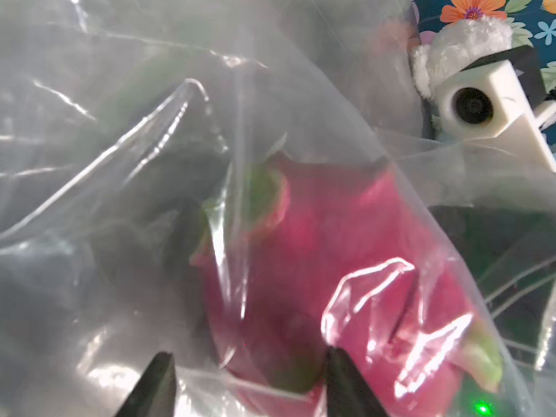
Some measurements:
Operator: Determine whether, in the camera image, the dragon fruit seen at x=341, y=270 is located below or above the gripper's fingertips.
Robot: Above
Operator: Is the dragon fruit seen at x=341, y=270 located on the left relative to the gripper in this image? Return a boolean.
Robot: False
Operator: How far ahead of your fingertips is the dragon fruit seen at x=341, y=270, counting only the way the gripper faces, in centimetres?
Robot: 1.1
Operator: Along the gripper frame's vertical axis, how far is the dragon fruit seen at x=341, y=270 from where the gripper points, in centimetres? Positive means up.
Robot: 2.0
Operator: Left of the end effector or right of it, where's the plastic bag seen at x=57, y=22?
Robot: left
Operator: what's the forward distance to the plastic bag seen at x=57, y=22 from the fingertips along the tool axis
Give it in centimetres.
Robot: 6.8
